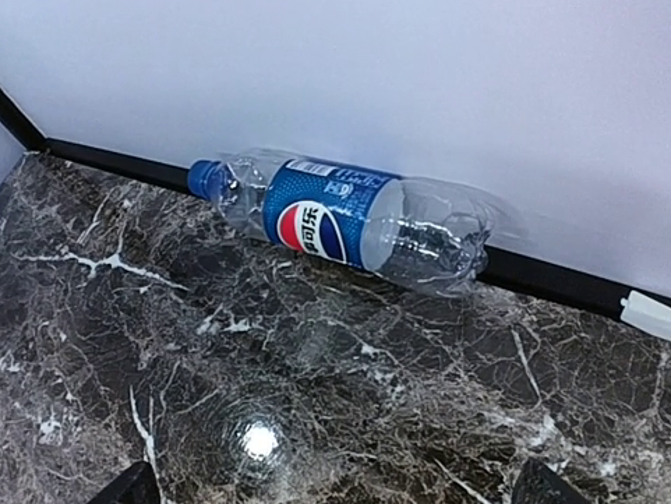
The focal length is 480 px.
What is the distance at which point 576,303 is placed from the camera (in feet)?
0.922

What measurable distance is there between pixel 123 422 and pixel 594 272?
34.8 cm

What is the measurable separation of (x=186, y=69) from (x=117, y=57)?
0.082 metres

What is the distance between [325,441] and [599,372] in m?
0.165

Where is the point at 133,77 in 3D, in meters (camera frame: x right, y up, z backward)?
(-0.170, 0.146, -0.360)

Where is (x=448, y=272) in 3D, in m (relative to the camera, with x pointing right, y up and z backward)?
(0.062, -0.011, -0.257)

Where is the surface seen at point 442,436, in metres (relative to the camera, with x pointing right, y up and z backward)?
(0.060, -0.103, -0.251)

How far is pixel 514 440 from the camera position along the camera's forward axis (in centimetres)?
23.7

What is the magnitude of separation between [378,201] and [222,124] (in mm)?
158

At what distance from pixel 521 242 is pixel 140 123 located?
0.361m

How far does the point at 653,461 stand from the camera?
0.203 metres

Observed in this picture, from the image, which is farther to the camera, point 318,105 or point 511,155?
point 318,105

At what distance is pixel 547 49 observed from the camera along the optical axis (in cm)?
17.5

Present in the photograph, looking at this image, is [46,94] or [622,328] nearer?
[622,328]

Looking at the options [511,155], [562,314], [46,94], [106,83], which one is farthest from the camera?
[46,94]

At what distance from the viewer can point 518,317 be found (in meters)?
0.274

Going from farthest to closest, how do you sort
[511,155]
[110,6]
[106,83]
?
[106,83] → [110,6] → [511,155]

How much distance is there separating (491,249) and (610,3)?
201 millimetres

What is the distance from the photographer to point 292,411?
28.5 centimetres

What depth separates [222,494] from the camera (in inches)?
10.50

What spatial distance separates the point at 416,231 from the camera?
0.263 metres

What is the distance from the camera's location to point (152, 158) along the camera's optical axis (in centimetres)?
49.1

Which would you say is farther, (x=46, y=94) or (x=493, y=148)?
(x=46, y=94)
